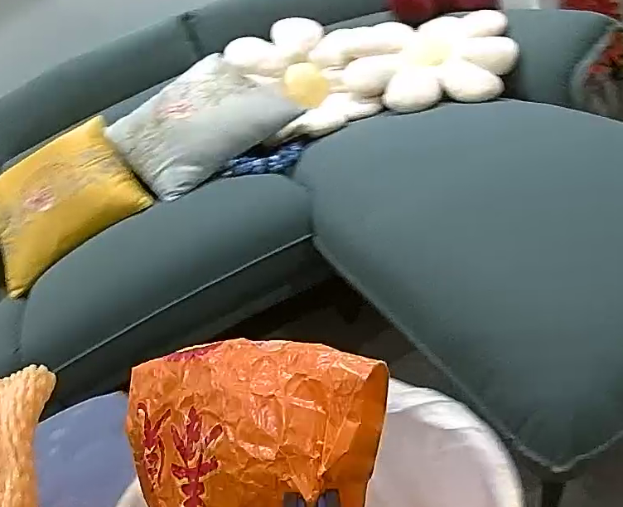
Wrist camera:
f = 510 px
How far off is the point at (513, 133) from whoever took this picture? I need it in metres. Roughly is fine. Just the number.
1.0
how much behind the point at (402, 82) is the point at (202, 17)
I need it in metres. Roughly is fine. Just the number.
0.2
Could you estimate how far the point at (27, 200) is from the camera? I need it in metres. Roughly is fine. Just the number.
1.2
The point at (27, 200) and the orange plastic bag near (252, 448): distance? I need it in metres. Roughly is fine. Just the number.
1.4
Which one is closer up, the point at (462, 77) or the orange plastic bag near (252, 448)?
orange plastic bag near (252, 448)
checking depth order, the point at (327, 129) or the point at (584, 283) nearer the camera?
point at (584, 283)
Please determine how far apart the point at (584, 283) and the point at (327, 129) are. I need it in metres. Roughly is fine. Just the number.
0.9
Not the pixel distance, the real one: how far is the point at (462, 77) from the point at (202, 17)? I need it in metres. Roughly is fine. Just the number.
0.8
